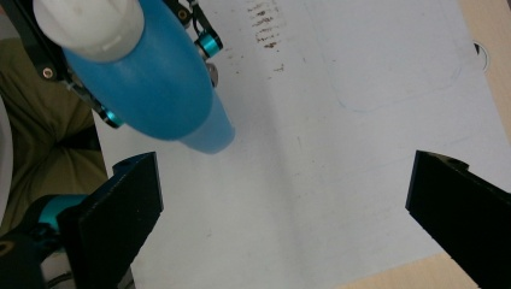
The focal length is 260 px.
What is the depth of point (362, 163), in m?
0.33
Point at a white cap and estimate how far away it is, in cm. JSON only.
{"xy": [94, 27], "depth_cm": 8.9}
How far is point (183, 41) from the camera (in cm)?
12.0
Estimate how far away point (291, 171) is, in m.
0.32
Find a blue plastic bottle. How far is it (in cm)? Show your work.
Position in the image: (151, 86)
Endpoints: (117, 115), (203, 61)
Size in the image = √((203 − 117)² + (115 − 61)²) = 102 px
Physical size ≈ 4.7 cm
Depth = focal length × physical size / size in the image = 260 × 4.7 / 102 = 12.0 cm
